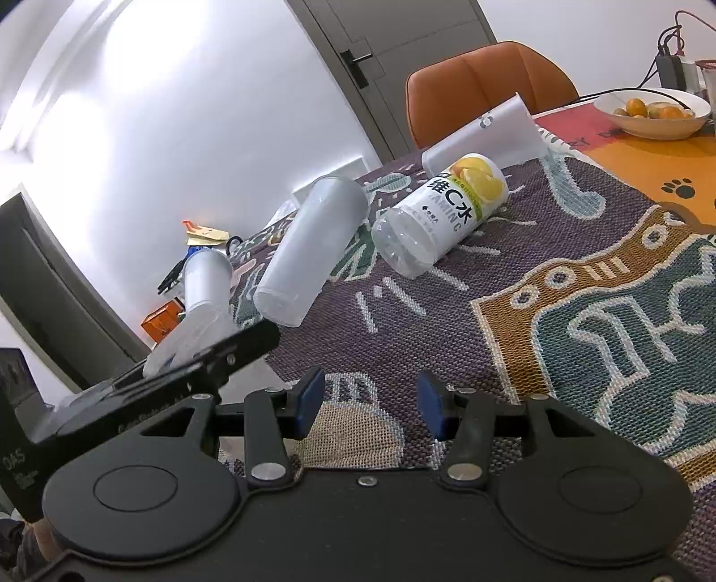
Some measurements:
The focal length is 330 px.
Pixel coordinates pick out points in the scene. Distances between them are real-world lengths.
I'd like to know the distance between point <228, 152> and point <594, 239>.
=> ~1945 mm
I'd like to know the distance between point <263, 400> and point <624, 122>.
=> ~498 mm
Looking at this photo, what's the depth of point <624, 122>?
=> ~297 mm
Which has the lower depth value, point <263, 400> or point <228, 152>?
=> Point <263, 400>
For this image, is the camera closer to point <594, 239> or not, when compared with point <385, 289>? Yes or no?
=> Yes
Ranking point <420, 299> and point <542, 392> by distance from the camera, which comes out farther?
=> Point <420, 299>
